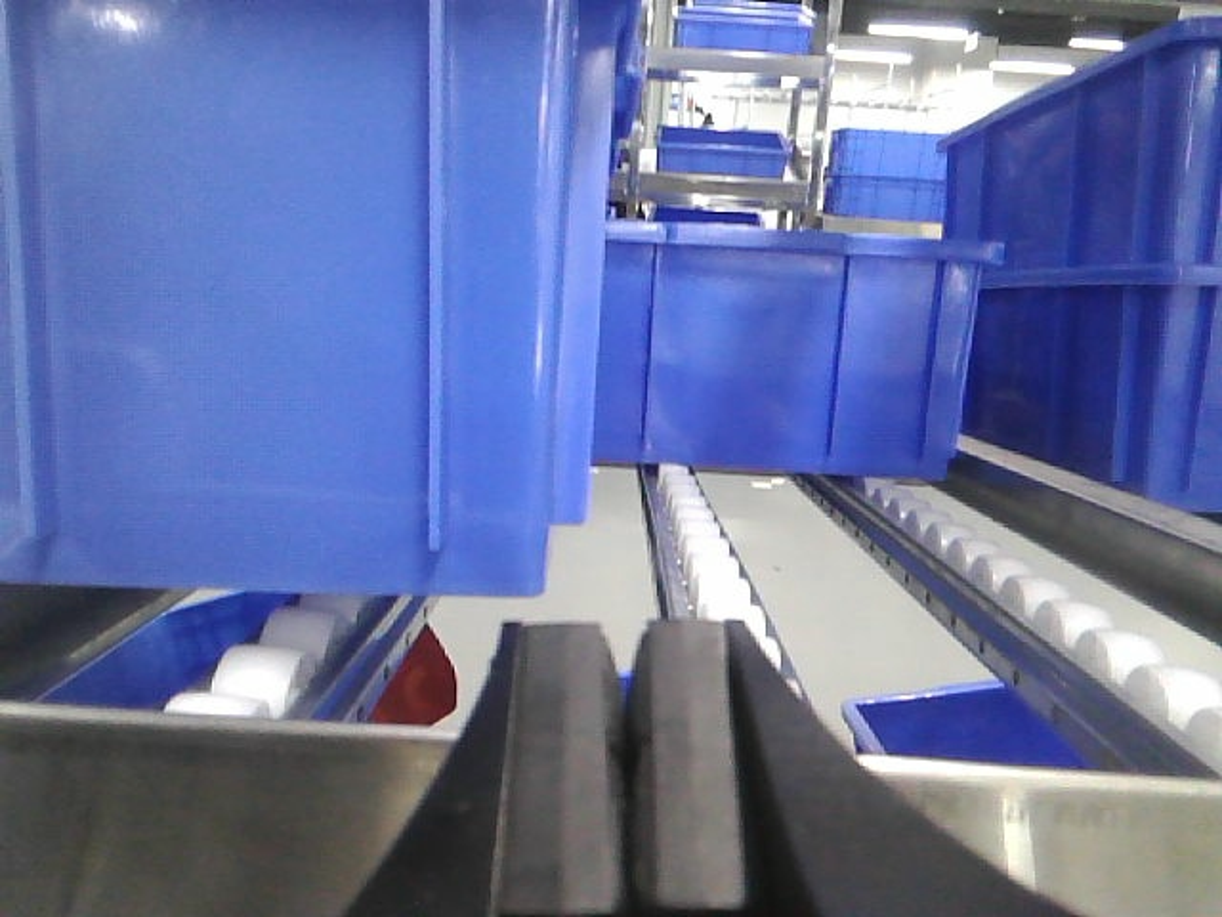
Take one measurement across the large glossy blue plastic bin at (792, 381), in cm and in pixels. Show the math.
Actual span ≈ 16.7 cm
Opposite edges: (787, 470), (803, 233)
Span in the image = sqrt((803 - 787)^2 + (470 - 233)^2) = 238 px
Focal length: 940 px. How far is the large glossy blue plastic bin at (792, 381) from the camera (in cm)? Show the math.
Depth = focal length * actual span / span in the image = 940 * 16.7 / 238 = 66.0 cm
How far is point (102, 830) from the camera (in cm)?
21.4
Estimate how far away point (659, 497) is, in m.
0.657
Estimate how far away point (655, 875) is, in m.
0.072
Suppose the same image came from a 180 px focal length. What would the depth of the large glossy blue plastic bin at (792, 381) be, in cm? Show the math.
Depth = focal length * actual span / span in the image = 180 * 16.7 / 238 = 12.6 cm
